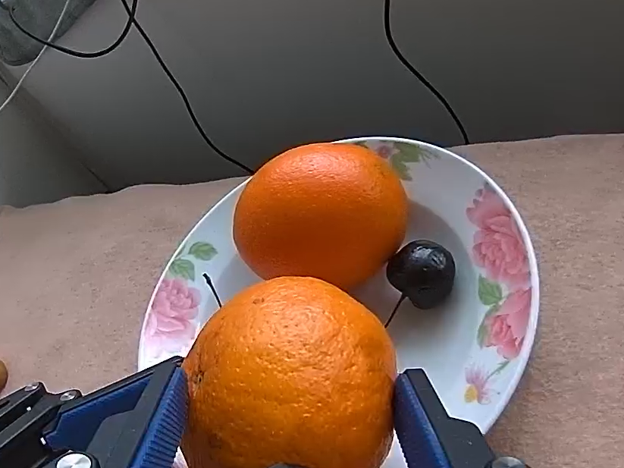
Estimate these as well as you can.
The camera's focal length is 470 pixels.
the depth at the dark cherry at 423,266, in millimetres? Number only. 177
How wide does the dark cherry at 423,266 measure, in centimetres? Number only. 2.7
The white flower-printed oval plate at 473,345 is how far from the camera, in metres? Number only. 0.157
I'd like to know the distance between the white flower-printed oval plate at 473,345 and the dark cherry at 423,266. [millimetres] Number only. 37
